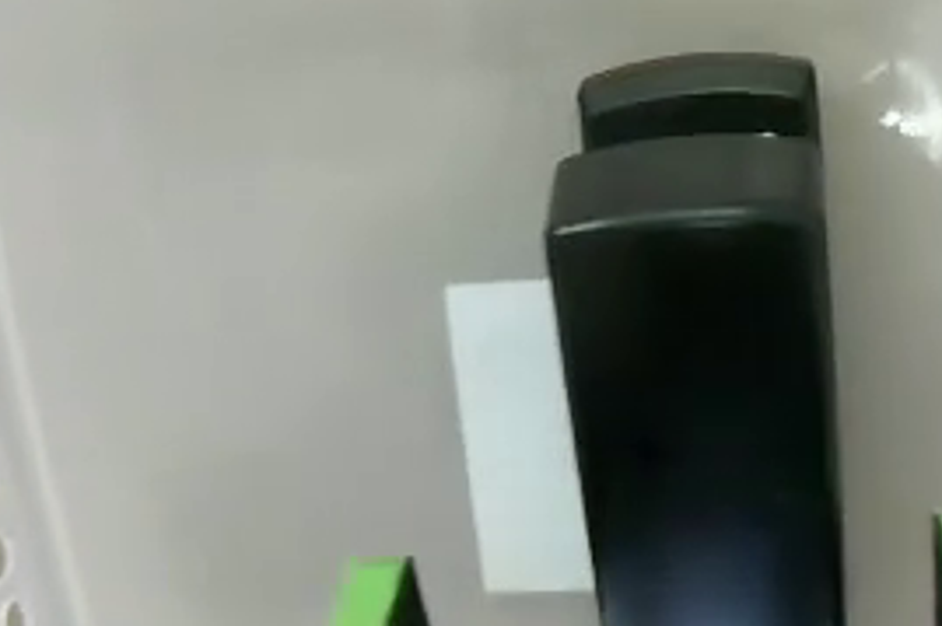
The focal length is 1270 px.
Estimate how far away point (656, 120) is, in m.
0.146
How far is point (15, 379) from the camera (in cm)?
19.7
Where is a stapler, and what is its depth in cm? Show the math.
Pixel: (691, 505)
Opposite edges: (582, 493), (837, 478)
Size in the image = sqrt((837 - 582)^2 + (493 - 478)^2) = 255 px
Physical size: about 2.8 cm
Depth = focal length * physical size / size in the image = 1270 * 2.8 / 255 = 13.9 cm
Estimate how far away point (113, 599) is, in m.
0.204
